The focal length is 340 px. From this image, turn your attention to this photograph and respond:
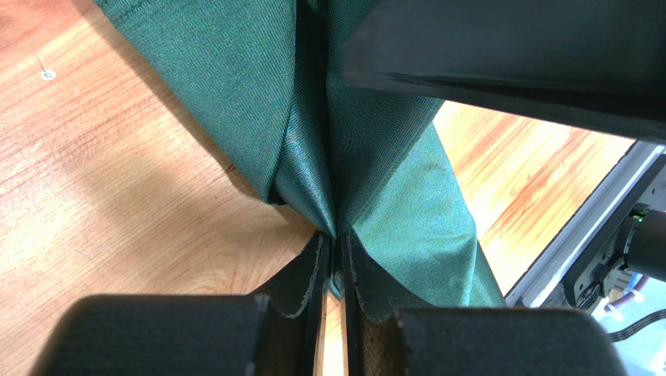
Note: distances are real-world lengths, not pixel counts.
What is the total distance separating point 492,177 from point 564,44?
0.159m

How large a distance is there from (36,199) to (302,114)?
0.083 metres

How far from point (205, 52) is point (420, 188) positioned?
10.4 centimetres

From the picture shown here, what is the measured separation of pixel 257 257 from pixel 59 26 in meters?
0.097

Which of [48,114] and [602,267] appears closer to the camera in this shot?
[48,114]

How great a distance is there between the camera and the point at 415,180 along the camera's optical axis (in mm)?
156

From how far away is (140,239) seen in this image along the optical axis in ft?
0.383

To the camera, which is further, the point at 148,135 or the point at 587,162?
the point at 587,162

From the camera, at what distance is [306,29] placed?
117mm

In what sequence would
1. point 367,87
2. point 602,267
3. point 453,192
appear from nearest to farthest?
point 367,87 < point 453,192 < point 602,267

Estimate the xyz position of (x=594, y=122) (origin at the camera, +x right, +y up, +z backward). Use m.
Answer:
(0.048, 0.012, -0.061)

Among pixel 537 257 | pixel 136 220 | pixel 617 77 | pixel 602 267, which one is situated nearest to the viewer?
pixel 617 77

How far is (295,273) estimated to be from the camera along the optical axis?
0.094 meters

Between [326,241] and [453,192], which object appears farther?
[453,192]

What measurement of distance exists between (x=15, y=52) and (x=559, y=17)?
12.9 cm

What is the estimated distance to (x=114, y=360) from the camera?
0.097 ft

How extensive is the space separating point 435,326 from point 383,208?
0.398 ft

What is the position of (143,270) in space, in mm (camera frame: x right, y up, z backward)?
(-66, -29, -119)

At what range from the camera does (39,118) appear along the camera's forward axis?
0.096 m

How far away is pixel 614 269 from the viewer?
0.323 metres

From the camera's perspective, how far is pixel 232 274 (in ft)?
0.450

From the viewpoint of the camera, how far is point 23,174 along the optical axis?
97 millimetres

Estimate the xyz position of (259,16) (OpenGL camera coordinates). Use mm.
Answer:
(-22, 52, -104)
